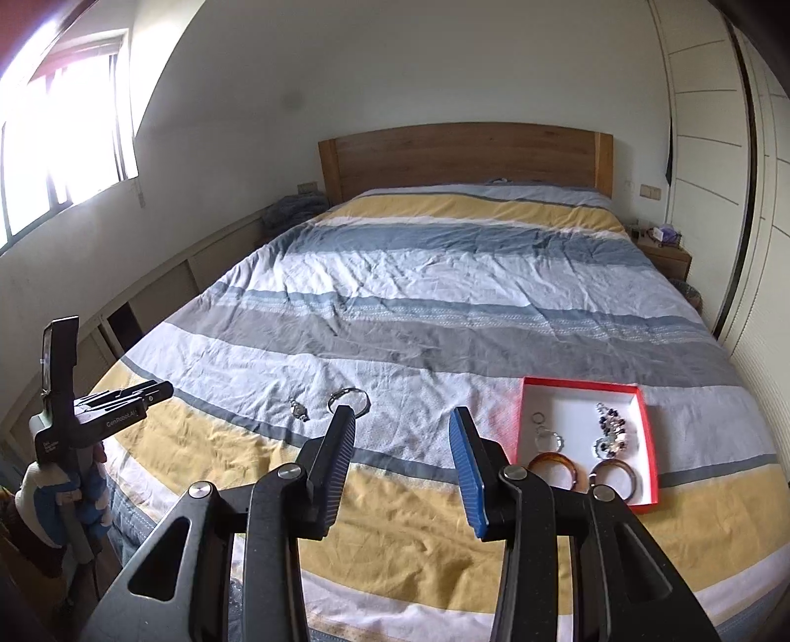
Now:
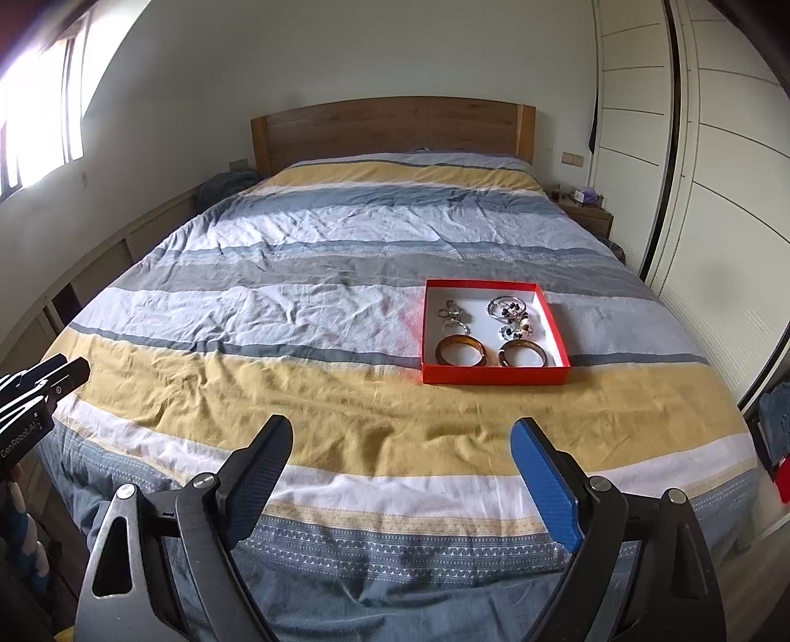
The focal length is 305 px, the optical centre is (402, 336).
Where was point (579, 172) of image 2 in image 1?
[657, 206]
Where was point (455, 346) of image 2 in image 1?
[547, 463]
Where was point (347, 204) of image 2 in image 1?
[425, 246]
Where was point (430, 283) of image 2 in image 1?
[527, 380]
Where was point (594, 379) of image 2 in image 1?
[675, 502]
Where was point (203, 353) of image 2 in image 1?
[267, 439]
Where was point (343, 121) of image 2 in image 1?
[416, 147]
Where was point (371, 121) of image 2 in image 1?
[445, 148]
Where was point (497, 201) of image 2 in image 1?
[582, 247]
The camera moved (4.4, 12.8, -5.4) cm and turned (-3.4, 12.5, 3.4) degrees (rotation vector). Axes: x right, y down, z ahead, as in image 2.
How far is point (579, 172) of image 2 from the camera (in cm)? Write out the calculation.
In image 1: (657, 206)
Lens distortion: too large to triangulate
Depth by eye ≈ 165.7 cm
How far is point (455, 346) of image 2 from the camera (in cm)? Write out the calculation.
In image 1: (547, 463)
Lens distortion: too large to triangulate
Depth by eye ≈ 45.4 cm
